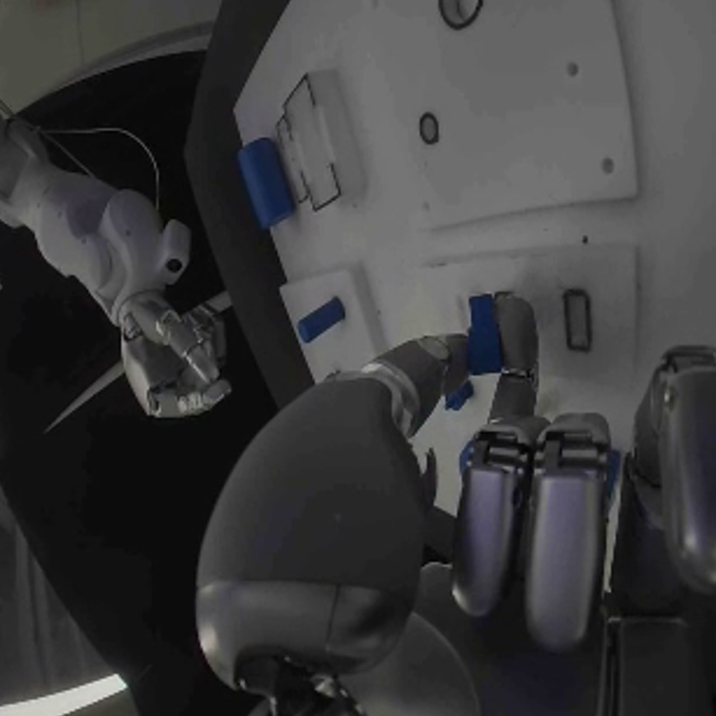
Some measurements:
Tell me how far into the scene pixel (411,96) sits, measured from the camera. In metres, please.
0.135 m

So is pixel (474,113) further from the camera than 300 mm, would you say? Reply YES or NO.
NO

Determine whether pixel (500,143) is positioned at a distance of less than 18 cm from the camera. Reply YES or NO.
YES

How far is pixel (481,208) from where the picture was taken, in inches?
5.1 in

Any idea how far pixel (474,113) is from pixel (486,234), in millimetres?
48 mm

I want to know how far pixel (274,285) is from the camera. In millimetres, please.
407 mm

